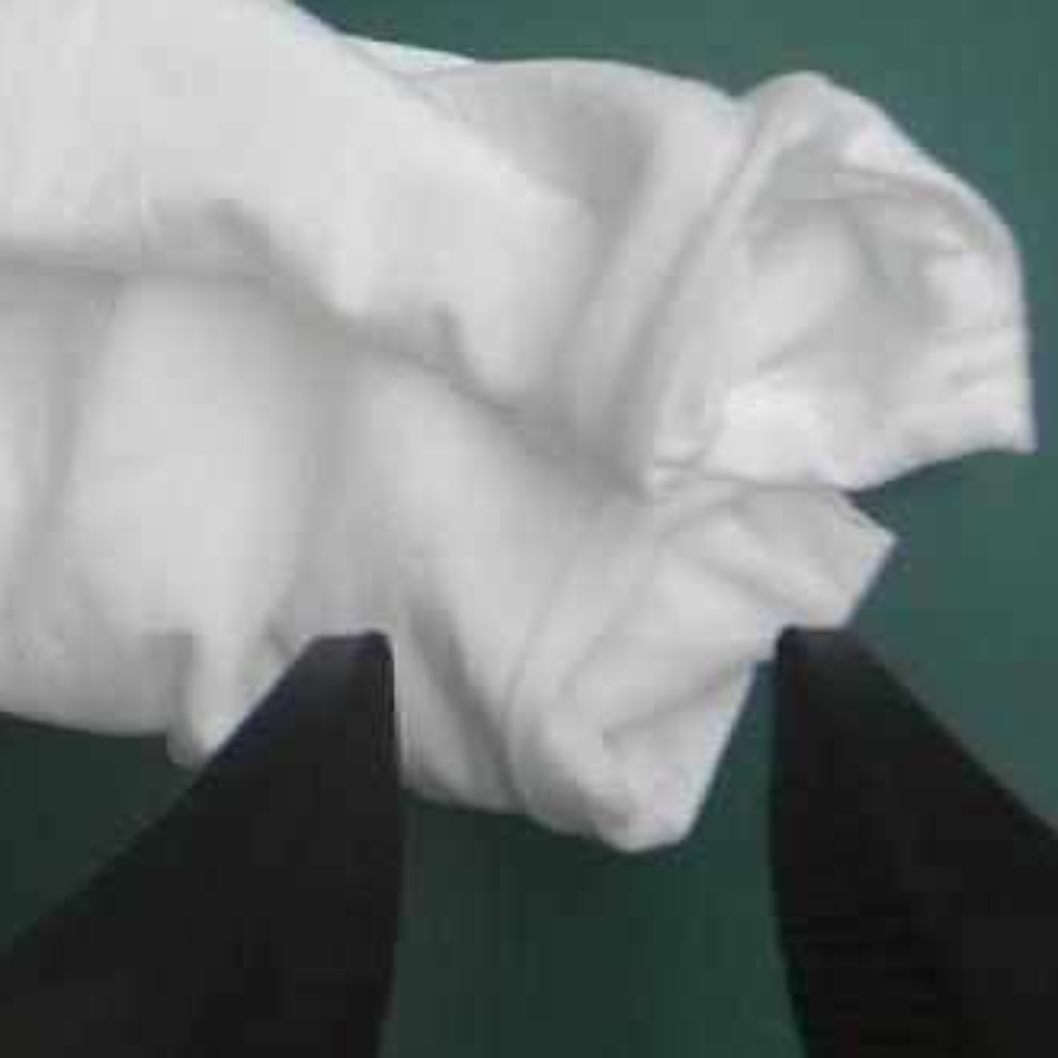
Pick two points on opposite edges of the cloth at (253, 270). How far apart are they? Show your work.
Physical size: about 11.4 cm
Endpoints: (163, 728), (304, 14)
Size in pixels = sqrt((304 - 163)^2 + (728 - 14)^2) = 728 px
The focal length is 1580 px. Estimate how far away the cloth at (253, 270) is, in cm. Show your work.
Depth = focal length * physical size / size in pixels = 1580 * 11.4 / 728 = 24.7 cm
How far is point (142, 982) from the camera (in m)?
0.074
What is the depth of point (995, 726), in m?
0.260
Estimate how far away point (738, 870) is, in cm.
25.9
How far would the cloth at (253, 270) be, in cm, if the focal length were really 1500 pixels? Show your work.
Depth = focal length * physical size / size in pixels = 1500 * 11.4 / 728 = 23.5 cm
